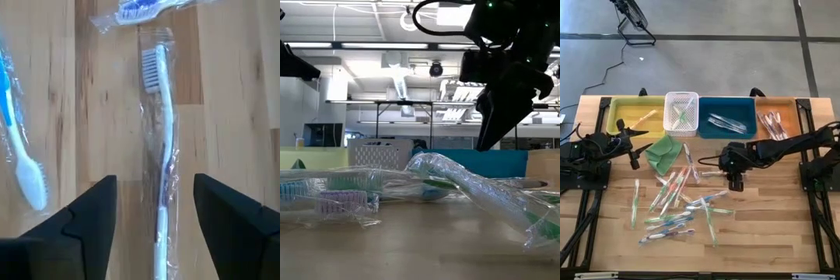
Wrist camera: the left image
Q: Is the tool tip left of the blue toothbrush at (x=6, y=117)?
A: no
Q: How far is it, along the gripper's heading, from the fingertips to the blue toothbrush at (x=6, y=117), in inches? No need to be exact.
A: around 2in
